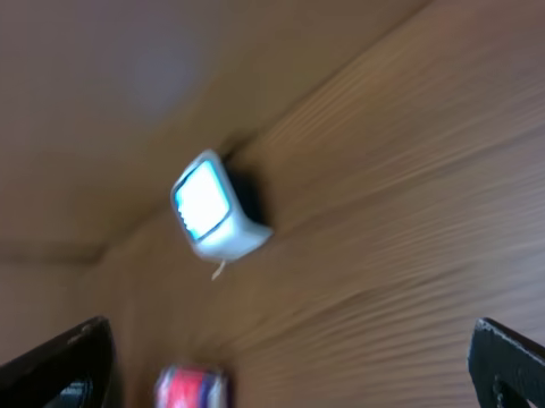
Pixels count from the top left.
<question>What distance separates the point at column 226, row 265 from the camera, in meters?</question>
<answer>Roughly 0.557 meters</answer>
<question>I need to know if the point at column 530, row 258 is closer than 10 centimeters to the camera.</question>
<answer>No</answer>
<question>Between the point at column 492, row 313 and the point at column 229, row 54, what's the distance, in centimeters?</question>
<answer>Roughly 35.1 centimeters</answer>
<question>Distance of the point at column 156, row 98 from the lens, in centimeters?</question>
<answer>Roughly 44.9 centimeters</answer>
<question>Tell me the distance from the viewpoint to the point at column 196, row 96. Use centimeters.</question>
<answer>Roughly 45.5 centimeters</answer>
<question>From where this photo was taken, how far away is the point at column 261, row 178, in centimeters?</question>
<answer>Roughly 52.2 centimeters</answer>
